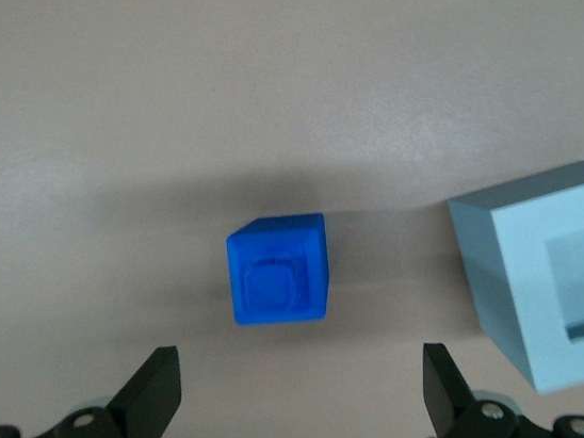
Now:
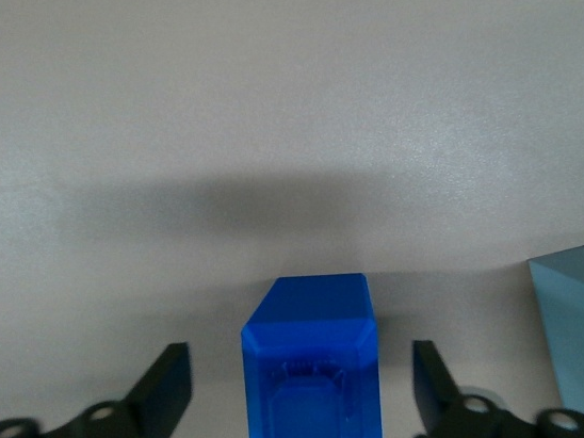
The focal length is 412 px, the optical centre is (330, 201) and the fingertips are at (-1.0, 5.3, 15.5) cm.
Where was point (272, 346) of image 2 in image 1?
[246, 247]
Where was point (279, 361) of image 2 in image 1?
[252, 257]
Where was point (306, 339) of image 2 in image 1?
[270, 244]
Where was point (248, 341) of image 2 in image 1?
[231, 245]
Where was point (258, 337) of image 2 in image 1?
[237, 242]
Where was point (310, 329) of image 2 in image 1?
[273, 238]
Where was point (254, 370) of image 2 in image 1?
[235, 264]
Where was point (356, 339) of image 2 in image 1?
[304, 241]
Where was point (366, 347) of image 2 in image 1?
[310, 246]
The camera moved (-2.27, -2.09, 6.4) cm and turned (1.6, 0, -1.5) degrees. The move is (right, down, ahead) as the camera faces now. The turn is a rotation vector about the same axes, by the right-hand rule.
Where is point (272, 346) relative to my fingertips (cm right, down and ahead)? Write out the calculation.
In image 1: (246, 247)
Lens distortion: small
Corrected for the turn = (246, 247) rotated by (-1.6, 0, 1.5) degrees = (244, 256)
Shift in y = 256 - 346 = -90 px
Pixels from centre = 256 - 201 = 55 px
Depth = (focal length * move down - pixels from centre * move ahead) / shift = (412 * (-2.09) - 55 * 6.4) / (-90) = (-861.08 - 352) / (-90) = -1213.08 / (-90) = 13.5 cm
Right of the camera = (x - centre x) * depth / focal length = (272 - 330) * 13.5 / 412 = -1.9 cm
Down from the camera = (y - centre y) * depth / focal length = (346 - 201) * 13.5 / 412 = 4.8 cm
From the fingertips = (right, down, depth) - fingertips = (-1.9, 4.8, 13.5) - (-1.0, 5.3, 15.5) = (-0.9, -0.5, -2.0) cm
Would closing now pinch that exact spot? yes
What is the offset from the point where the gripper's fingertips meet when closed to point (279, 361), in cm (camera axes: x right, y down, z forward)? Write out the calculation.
In image 1: (252, 257)
Lens distortion: small
Corrected for the turn = (252, 257) rotated by (-1.6, 0, 1.5) degrees = (250, 267)
Shift in y = 267 - 361 = -94 px
Pixels from centre = 267 - 201 = 66 px
Depth = (focal length * move down - pixels from centre * move ahead) / shift = (412 * (-2.09) - 66 * 6.4) / (-94) = (-861.08 - 422.4) / (-94) = -1283.48 / (-94) = 13.7 cm
Right of the camera = (x - centre x) * depth / focal length = (279 - 330) * 13.7 / 412 = -1.7 cm
Down from the camera = (y - centre y) * depth / focal length = (361 - 201) * 13.7 / 412 = 5.3 cm
From the fingertips = (right, down, depth) - fingertips = (-1.7, 5.3, 13.7) - (-1.0, 5.3, 15.5) = (-0.7, 0.0, -1.8) cm
Would closing now pinch that exact spot? yes
